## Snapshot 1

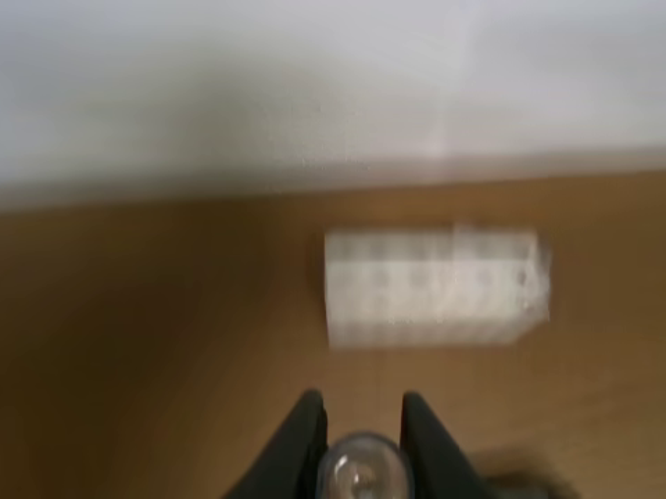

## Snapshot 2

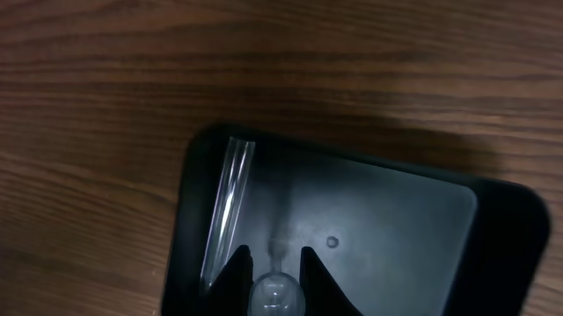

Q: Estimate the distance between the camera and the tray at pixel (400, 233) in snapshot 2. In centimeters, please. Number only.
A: 18.6
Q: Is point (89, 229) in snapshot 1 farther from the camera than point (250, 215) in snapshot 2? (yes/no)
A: Yes.
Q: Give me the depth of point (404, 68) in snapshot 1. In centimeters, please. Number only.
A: 35.9
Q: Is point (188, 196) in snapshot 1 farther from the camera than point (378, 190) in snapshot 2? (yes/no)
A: Yes.
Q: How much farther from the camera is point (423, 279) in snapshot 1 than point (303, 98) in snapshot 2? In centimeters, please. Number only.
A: 19.0
